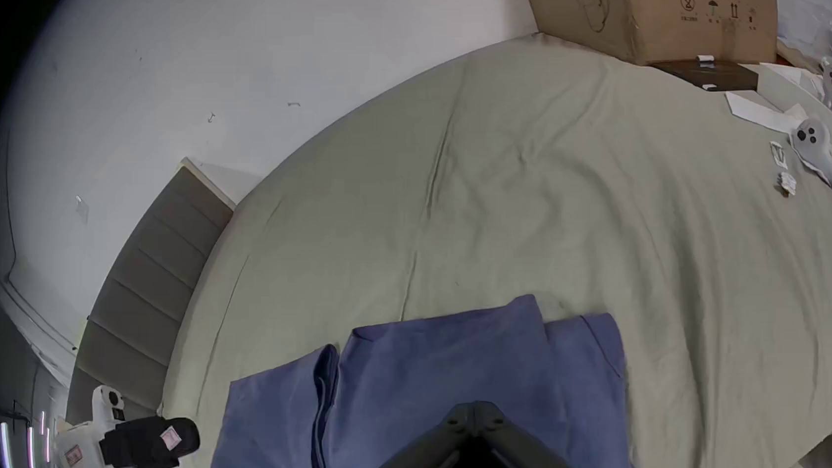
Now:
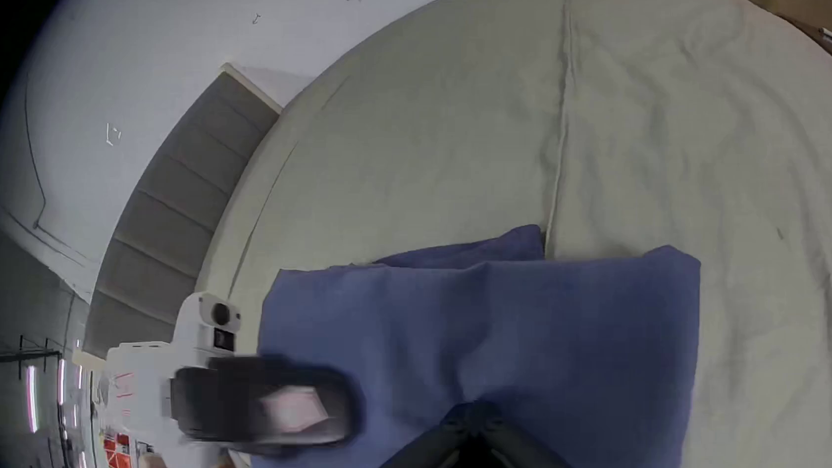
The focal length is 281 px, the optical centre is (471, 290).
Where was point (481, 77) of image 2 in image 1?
[374, 210]
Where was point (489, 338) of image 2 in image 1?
[360, 401]
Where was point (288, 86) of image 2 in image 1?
[241, 184]
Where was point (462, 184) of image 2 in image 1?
[355, 305]
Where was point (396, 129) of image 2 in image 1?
[319, 255]
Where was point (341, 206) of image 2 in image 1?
[285, 317]
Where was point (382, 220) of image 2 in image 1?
[310, 330]
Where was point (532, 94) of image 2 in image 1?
[402, 228]
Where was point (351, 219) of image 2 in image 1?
[292, 328]
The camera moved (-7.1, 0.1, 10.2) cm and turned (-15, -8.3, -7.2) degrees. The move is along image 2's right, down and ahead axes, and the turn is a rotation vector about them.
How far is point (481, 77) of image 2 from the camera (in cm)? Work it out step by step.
Match in image 1: (374, 210)
Lens distortion: too large to triangulate
Estimated depth ≈ 23.0 cm
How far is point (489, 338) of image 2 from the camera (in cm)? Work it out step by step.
Match in image 1: (360, 401)
Lens distortion: too large to triangulate
Estimated depth ≈ 12.3 cm
